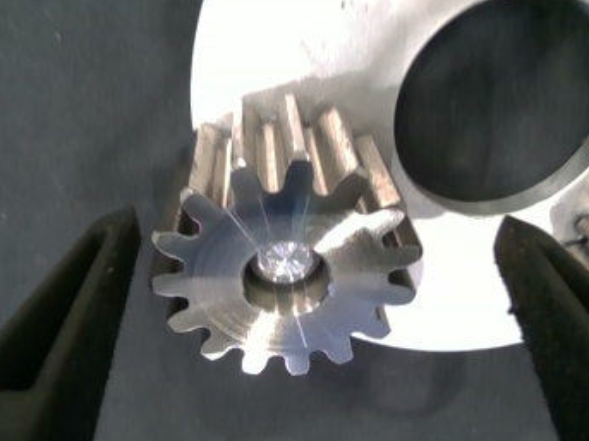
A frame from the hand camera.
<question>Who's farther from the camera here, the spot at pixel column 74, row 311 or the larger gear @ column 289, row 265?</question>
<answer>the larger gear @ column 289, row 265</answer>
<question>What's the z-distance of the spot at pixel column 371, row 223 from the camera? [cm] Round it. Spell it out.</question>
<answer>ten centimetres</answer>
<question>Can you tell how far the spot at pixel column 330, row 11 is from the camera? [cm] Round it. Spell it out.</question>
<answer>eleven centimetres</answer>
<question>What depth does the camera see the spot at pixel column 107, row 170 at? [cm] Round it. Spell it out.</question>
<answer>fourteen centimetres</answer>
<question>Calculate the distance from the larger gear @ column 289, row 265 to the spot at pixel column 107, row 170. [cm] Round it. Spell it out.</question>
<answer>six centimetres</answer>
